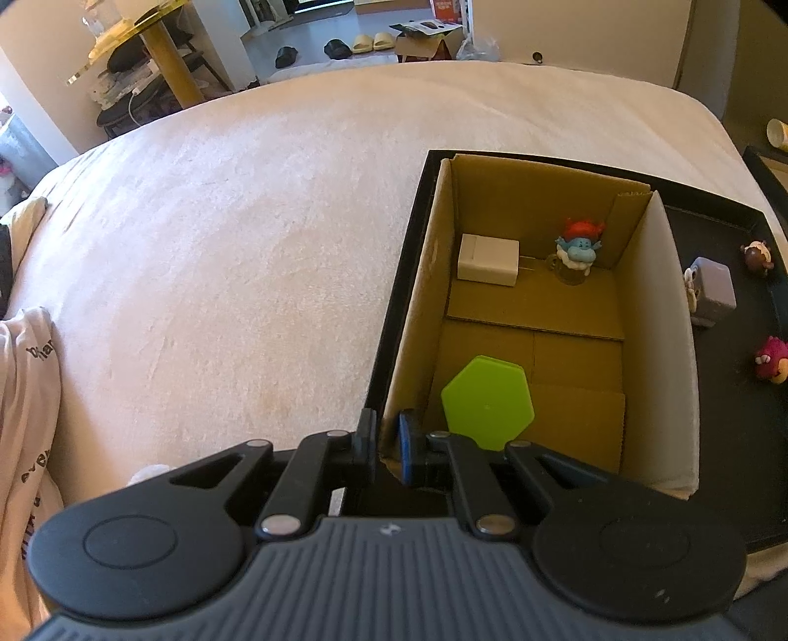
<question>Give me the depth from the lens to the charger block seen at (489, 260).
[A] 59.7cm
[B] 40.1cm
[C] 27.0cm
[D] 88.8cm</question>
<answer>[C] 27.0cm</answer>
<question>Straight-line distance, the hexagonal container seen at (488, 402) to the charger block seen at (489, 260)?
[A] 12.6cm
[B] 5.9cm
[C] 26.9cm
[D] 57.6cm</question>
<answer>[A] 12.6cm</answer>
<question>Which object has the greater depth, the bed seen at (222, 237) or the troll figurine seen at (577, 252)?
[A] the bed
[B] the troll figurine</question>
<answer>[A] the bed</answer>
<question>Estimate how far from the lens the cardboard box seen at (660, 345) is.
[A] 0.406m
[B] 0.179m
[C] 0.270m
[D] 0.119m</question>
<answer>[B] 0.179m</answer>
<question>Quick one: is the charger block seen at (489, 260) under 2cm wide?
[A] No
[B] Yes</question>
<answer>[A] No</answer>
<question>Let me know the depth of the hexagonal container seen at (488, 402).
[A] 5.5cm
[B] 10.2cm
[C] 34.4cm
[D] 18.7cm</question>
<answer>[D] 18.7cm</answer>
